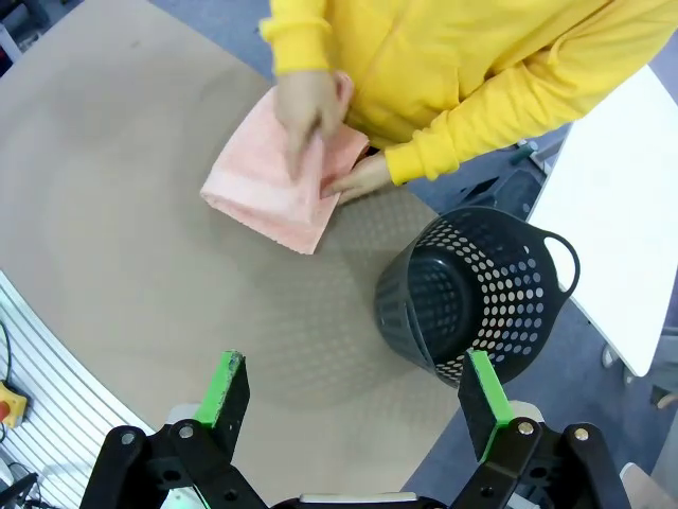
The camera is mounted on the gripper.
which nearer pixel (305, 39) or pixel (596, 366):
pixel (305, 39)
